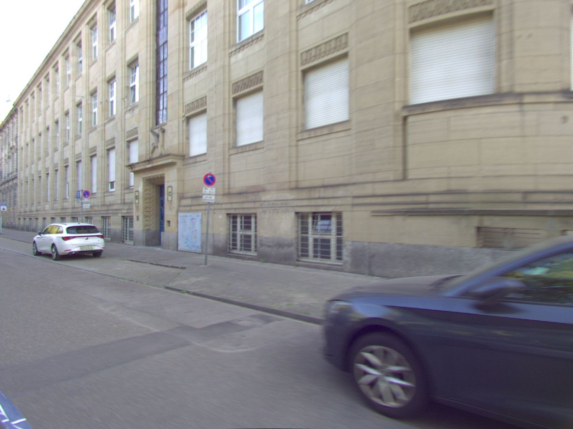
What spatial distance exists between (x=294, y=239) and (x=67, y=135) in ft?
89.7

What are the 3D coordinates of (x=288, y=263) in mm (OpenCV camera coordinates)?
(56, 1415, 10609)

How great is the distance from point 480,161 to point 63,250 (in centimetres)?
1385

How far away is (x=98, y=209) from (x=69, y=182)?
7.15 meters

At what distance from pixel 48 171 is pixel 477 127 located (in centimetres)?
3648

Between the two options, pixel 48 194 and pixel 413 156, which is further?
pixel 48 194

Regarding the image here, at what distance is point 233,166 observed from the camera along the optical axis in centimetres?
1286

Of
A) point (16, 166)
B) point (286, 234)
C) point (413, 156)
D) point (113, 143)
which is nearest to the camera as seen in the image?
point (413, 156)

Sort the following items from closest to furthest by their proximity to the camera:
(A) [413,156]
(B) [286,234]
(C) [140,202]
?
(A) [413,156] < (B) [286,234] < (C) [140,202]

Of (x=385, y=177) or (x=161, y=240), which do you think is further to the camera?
(x=161, y=240)

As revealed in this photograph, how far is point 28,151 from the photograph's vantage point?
38.7 metres

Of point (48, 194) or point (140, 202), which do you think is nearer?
point (140, 202)

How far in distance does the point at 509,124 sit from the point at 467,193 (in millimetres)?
1555

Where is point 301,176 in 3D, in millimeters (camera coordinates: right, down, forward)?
(436, -1102, 10624)

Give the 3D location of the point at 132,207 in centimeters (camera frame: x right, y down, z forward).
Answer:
(-812, -35, 1856)

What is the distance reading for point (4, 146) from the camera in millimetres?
53131

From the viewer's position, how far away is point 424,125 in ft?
26.7

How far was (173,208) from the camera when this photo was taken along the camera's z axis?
50.3 ft

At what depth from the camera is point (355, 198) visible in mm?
9076

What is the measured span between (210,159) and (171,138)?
3372mm

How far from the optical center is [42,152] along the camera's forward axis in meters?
33.8

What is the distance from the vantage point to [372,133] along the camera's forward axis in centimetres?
881

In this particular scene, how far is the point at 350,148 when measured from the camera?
9383 millimetres
